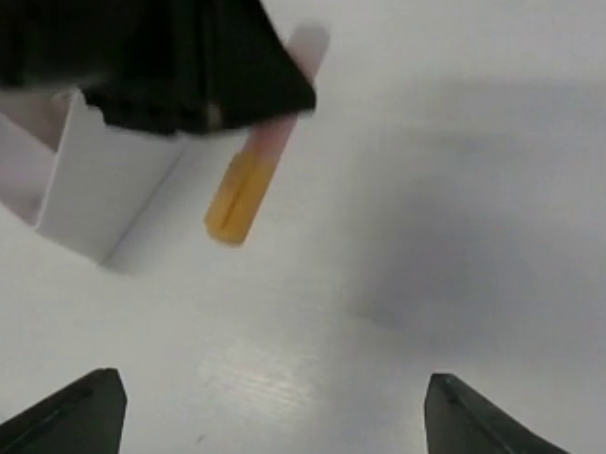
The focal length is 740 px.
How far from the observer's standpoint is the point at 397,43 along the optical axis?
1.603 ft

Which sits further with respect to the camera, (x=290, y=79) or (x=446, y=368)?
(x=446, y=368)

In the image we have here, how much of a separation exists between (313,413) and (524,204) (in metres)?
0.167

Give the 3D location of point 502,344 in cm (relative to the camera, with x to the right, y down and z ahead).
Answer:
(10.6, 6.3, 38.7)

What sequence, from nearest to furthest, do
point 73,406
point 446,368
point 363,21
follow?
1. point 73,406
2. point 446,368
3. point 363,21

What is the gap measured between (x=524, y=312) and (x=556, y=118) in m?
0.116

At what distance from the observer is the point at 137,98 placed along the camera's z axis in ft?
0.940

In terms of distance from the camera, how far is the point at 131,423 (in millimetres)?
459

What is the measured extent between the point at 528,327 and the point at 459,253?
0.058 m

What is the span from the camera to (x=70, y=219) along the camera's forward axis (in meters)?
0.469

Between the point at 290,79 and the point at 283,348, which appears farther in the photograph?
the point at 283,348

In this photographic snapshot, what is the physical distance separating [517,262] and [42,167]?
35.0 cm

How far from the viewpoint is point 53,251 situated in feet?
1.770

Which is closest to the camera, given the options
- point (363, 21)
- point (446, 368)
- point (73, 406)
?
point (73, 406)

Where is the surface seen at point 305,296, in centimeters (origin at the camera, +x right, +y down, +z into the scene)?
(0.2, 4.2, 44.4)

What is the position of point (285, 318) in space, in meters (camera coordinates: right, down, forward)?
(-0.011, 0.056, 0.444)

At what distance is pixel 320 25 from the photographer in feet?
1.708

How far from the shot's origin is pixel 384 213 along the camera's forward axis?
44.5 cm

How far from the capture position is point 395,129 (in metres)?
0.464

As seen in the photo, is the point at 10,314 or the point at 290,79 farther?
the point at 10,314

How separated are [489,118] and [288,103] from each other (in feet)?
0.496

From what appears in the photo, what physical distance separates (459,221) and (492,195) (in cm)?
2.4

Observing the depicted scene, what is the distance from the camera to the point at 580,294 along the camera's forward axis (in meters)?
0.381
